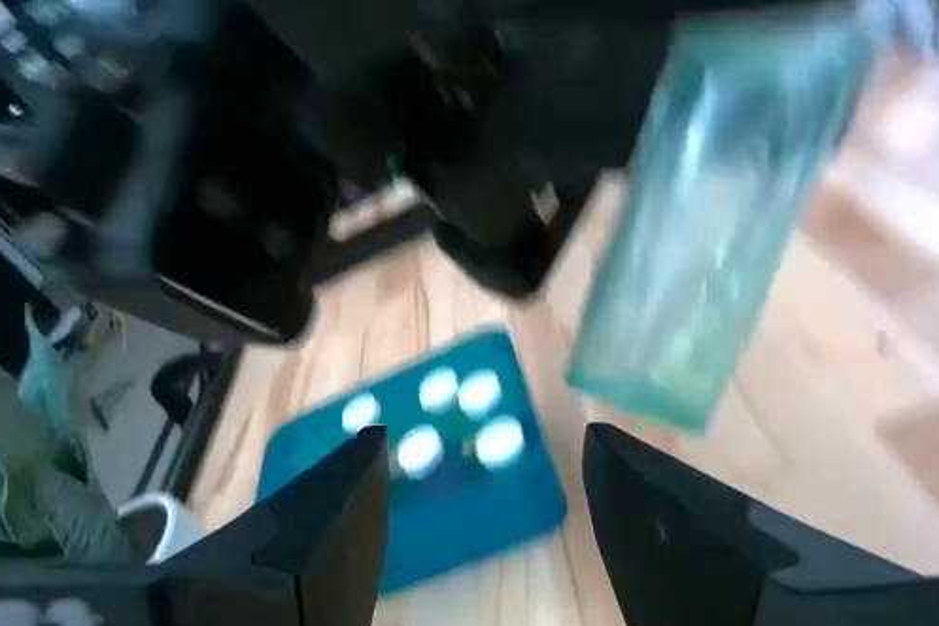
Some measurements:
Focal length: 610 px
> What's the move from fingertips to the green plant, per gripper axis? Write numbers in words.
left by twenty-four centimetres, then down by thirteen centimetres, then forward by eighteen centimetres
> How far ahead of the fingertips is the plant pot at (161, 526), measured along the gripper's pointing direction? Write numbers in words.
twenty-five centimetres
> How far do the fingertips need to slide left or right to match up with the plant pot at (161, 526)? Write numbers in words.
left by twenty centimetres
